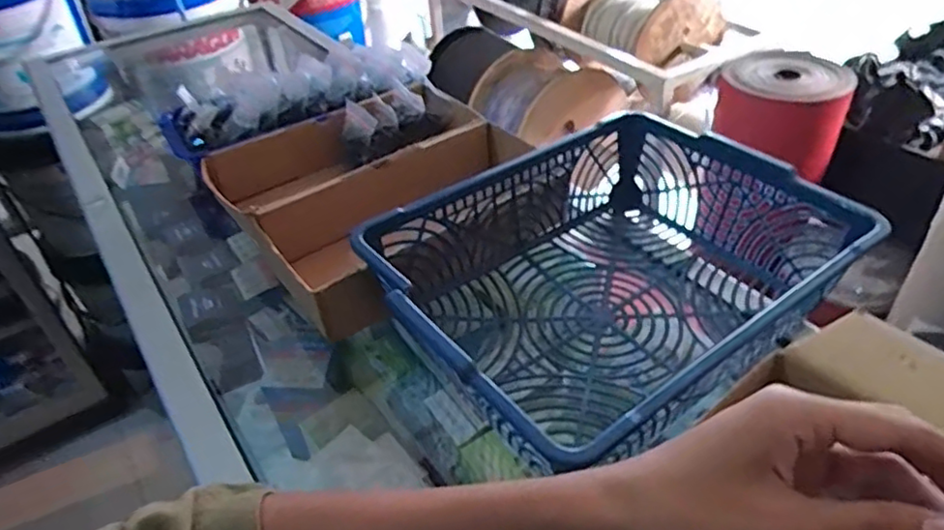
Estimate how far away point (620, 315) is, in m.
0.39
